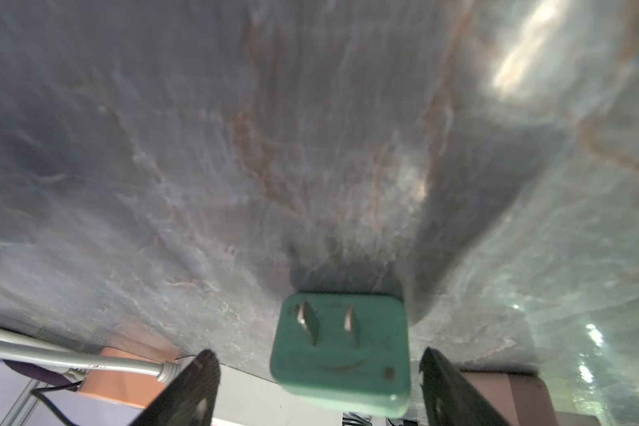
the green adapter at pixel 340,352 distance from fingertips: 0.02 m.
